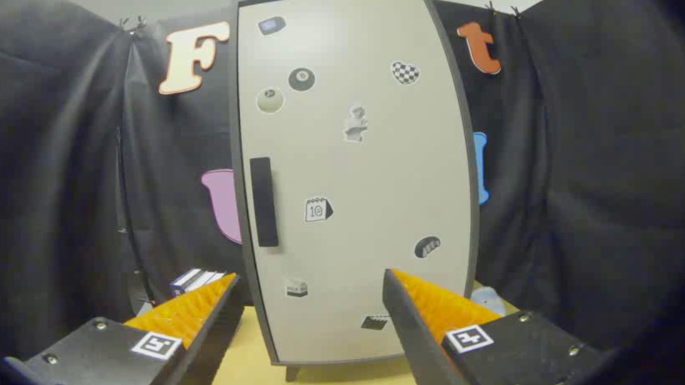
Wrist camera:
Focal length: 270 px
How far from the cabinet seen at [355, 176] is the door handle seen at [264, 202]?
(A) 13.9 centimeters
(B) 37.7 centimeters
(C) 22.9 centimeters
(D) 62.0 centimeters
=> A
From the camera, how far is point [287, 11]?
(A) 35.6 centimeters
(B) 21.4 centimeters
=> A
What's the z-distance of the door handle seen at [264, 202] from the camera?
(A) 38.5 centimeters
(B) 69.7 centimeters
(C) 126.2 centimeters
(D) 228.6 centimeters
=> A
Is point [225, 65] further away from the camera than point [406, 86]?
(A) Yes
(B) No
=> A
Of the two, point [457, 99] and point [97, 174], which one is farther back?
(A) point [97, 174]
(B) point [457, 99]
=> A
